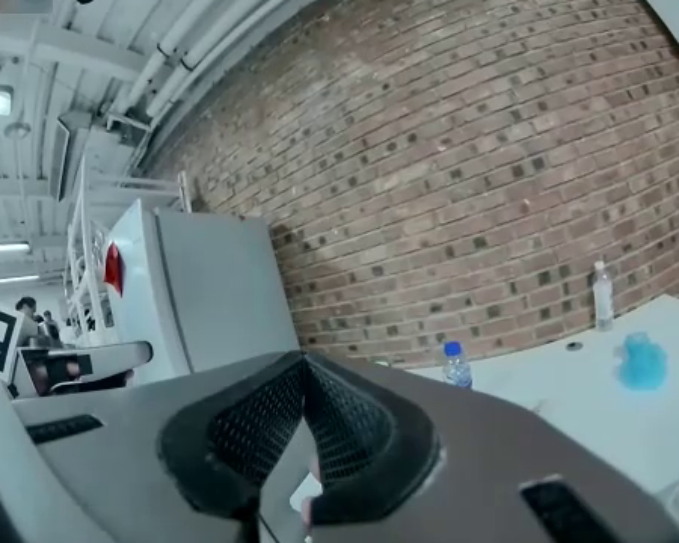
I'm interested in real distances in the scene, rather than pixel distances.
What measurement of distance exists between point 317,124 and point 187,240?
697 mm

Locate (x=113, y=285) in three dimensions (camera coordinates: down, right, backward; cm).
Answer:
(7.1, -72.2, -53.4)

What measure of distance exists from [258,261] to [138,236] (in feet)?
1.470

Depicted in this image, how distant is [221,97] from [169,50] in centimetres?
41.1

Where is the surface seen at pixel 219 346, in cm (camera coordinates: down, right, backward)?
(23.2, -34.8, -61.4)

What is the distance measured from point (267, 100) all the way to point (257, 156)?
0.298 metres

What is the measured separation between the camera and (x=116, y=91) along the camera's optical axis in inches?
35.21

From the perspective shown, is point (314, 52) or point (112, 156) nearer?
point (314, 52)

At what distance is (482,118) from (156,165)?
217.8 centimetres

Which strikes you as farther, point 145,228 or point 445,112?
point 445,112

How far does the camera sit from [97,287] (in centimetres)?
64.1

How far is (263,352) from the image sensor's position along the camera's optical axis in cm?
77.2

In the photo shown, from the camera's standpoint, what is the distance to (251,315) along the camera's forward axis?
0.756 meters

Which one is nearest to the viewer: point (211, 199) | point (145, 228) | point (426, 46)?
point (145, 228)

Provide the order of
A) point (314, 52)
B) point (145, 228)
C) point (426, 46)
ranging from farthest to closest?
point (314, 52)
point (426, 46)
point (145, 228)

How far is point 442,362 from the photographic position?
81.3 cm

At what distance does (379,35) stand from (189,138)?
1.318 metres

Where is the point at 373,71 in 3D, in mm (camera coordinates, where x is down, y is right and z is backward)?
(-775, 163, -708)

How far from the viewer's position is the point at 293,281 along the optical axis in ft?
3.305

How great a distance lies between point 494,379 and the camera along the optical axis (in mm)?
628

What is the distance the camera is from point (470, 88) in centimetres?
60.5

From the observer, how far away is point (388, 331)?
34.50 inches

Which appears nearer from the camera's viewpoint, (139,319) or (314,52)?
(139,319)
